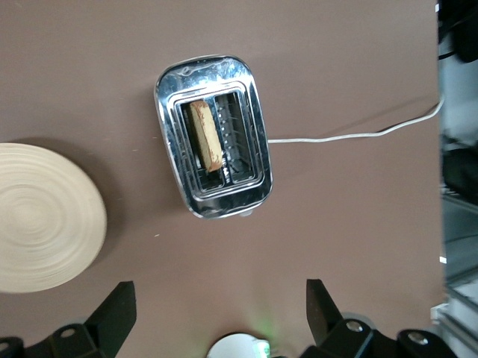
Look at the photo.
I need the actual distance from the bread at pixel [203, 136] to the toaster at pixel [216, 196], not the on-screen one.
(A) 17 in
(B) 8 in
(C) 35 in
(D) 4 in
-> (D) 4 in
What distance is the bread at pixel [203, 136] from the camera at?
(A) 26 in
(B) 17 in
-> (B) 17 in
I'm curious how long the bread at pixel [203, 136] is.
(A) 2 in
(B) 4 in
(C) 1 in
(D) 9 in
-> (B) 4 in
